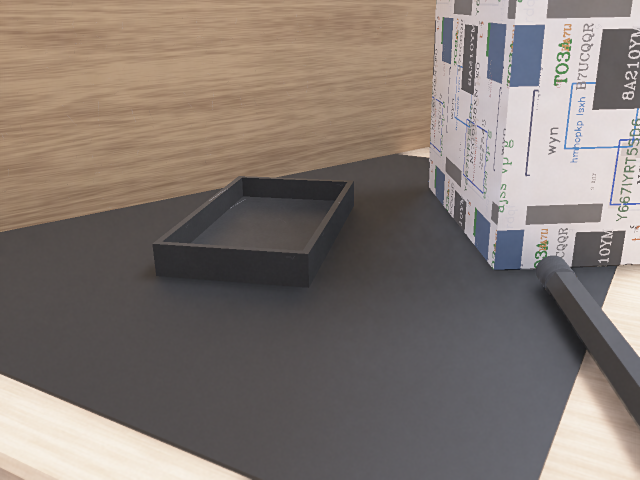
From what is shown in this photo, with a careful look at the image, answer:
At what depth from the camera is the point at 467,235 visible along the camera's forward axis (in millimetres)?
260

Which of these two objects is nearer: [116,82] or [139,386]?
[139,386]

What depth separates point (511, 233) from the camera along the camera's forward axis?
0.732 feet

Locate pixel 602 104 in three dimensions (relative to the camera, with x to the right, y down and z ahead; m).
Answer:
(0.092, -0.044, 0.209)

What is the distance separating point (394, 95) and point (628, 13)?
19.7 centimetres

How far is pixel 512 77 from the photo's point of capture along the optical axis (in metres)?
0.204

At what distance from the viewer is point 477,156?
242 mm

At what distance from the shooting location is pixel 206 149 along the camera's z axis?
1.064ft

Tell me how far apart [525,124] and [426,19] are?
0.201 metres

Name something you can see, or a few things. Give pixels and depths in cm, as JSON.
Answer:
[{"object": "tray", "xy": [258, 225], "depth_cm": 27.0}]

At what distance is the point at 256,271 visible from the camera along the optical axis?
0.220 metres

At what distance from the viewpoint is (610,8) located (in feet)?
0.651

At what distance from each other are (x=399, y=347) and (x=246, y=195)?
0.151m

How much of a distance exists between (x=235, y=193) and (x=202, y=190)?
0.037 meters

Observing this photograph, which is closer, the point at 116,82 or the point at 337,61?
the point at 116,82

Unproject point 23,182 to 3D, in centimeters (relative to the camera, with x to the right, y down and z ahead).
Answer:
(-12.8, -2.5, 27.7)

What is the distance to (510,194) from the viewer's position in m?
0.218

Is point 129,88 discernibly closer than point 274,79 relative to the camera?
Yes
